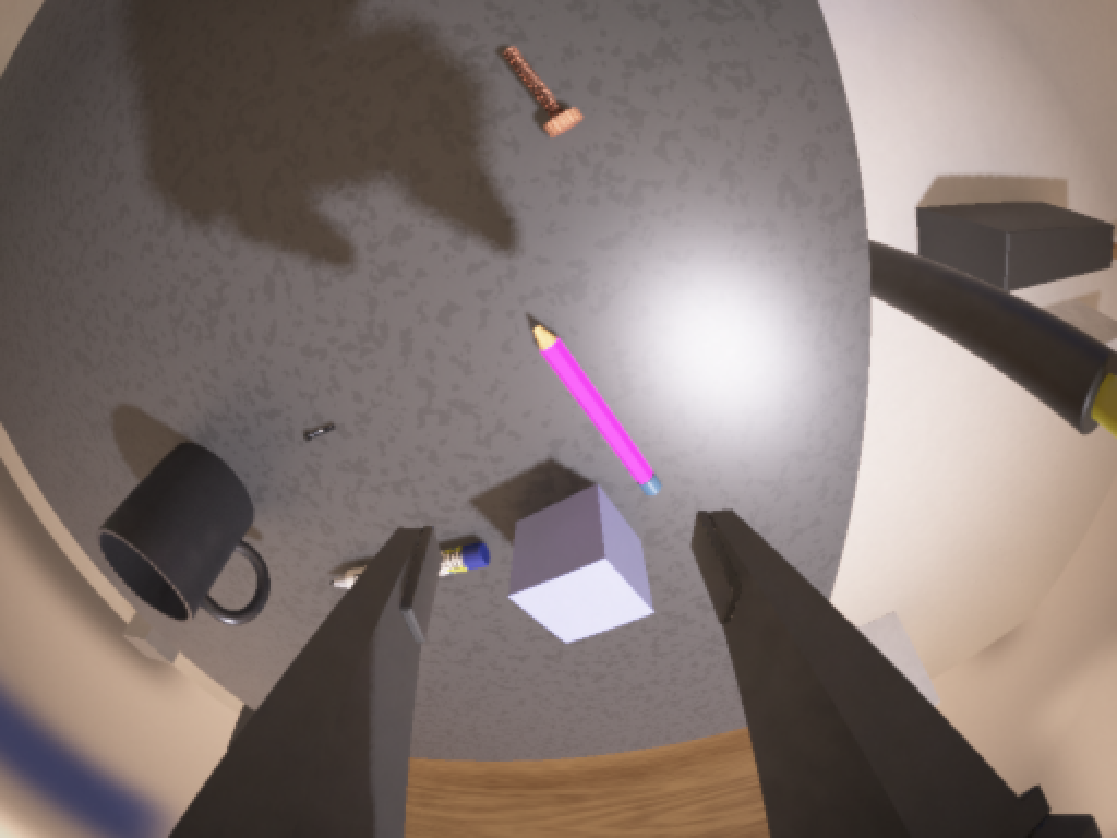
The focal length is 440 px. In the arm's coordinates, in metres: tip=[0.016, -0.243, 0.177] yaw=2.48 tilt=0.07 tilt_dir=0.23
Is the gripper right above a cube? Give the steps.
Cube: at (579, 566)
Where the gripper would land: (563, 354)
Error right in the picture ≈ 0.004 m
Error up in the picture ≈ -0.083 m
Picture right, in the arm's axes = (cos(yaw), sin(yaw)) = (cos(2.48), sin(2.48)) = (-0.789, 0.614)
Picture up, in the arm's axes = (-sin(yaw), cos(yaw)) = (-0.614, -0.789)
Move = error right × picture right + error up × picture up = 0.004 × (-0.789, 0.614) + (-0.083) × (-0.614, -0.789) = (0.048, 0.068) m
Goal = tip + move = (0.016, -0.243) + (0.048, 0.068) = (0.064, -0.175) m
Length of the move = √(0.048² + 0.068²) = 0.083 m
Lined up (within 0.02 m)? 0.083 ≥ 0.02, so no
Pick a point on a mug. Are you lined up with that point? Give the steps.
Mug: at (184, 537)
Where the gripper would land: (563, 354)
Error right in the picture ≈ -0.214 m
Error up in the picture ≈ -0.070 m
Picture right, in the arm's axes = (cos(yaw), sin(yaw)) = (cos(2.48), sin(2.48)) = (-0.789, 0.614)
Picture up, in the arm's axes = (-sin(yaw), cos(yaw)) = (-0.614, -0.789)
Move = error right × picture right + error up × picture up = -0.214 × (-0.789, 0.614) + (-0.070) × (-0.614, -0.789) = (0.212, -0.076) m
Goal = tip + move = (0.016, -0.243) + (0.212, -0.076) = (0.228, -0.319) m
Length of the move = √(0.212² + (-0.076)²) = 0.225 m
Lined up (within 0.02 m)? 0.225 ≥ 0.02, so no
